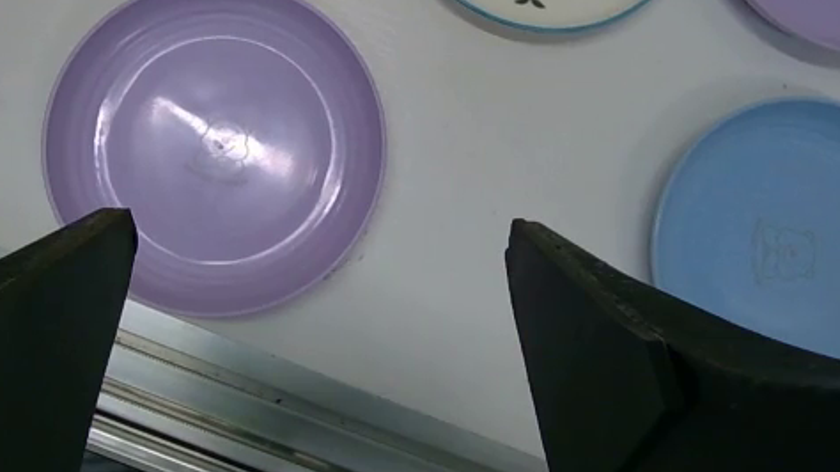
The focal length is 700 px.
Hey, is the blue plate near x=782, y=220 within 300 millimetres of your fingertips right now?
no

